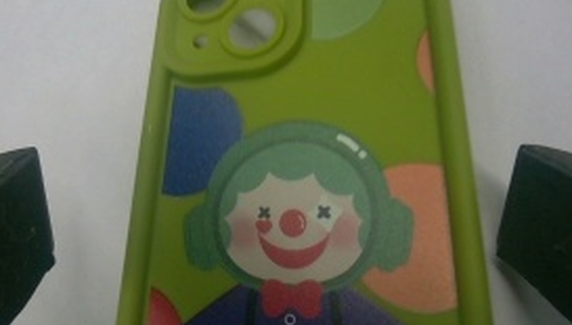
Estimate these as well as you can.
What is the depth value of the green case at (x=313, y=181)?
10.2 cm
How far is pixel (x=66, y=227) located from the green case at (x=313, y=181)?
7.0 cm
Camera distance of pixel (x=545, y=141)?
10.9 cm
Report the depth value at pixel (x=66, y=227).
12.0 cm
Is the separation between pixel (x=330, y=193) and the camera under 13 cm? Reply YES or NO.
YES
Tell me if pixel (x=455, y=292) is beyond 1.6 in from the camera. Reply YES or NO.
YES
